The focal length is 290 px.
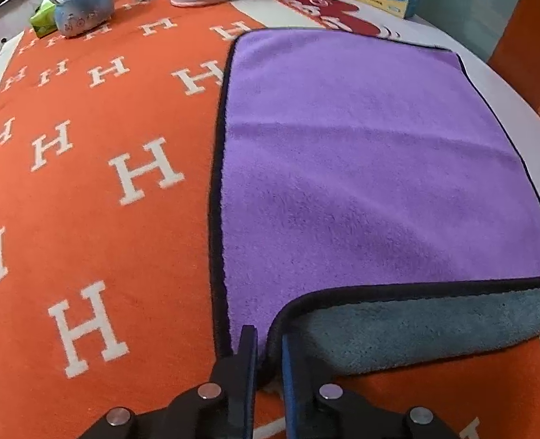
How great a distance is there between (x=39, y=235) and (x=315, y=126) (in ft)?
0.697

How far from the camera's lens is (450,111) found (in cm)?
23.4

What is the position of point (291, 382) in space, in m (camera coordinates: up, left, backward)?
(-0.046, -0.007, -0.074)

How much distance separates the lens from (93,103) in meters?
0.229

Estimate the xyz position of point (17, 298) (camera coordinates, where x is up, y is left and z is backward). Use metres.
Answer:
(-0.046, 0.171, -0.138)

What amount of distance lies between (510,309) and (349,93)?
201mm

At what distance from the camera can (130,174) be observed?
18.5 centimetres

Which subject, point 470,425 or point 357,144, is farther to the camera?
point 357,144

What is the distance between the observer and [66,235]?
161 mm

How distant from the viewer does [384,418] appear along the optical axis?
0.195ft

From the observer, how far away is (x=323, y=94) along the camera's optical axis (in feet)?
0.731

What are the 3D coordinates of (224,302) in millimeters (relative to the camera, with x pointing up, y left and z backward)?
(-41, 23, -140)

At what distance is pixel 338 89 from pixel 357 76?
0.036 m

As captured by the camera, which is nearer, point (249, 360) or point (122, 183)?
point (249, 360)

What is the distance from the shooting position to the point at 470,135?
0.721 feet

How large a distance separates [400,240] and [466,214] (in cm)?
6.7

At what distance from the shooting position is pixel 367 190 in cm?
17.7

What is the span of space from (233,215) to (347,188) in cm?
7.1

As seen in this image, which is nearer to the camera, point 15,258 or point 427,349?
point 427,349

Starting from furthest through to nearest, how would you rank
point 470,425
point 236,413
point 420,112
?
point 420,112, point 470,425, point 236,413

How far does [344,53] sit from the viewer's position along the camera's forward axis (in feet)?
0.867

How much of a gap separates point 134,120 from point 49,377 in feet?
0.649

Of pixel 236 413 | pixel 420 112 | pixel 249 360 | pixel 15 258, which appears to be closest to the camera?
pixel 236 413
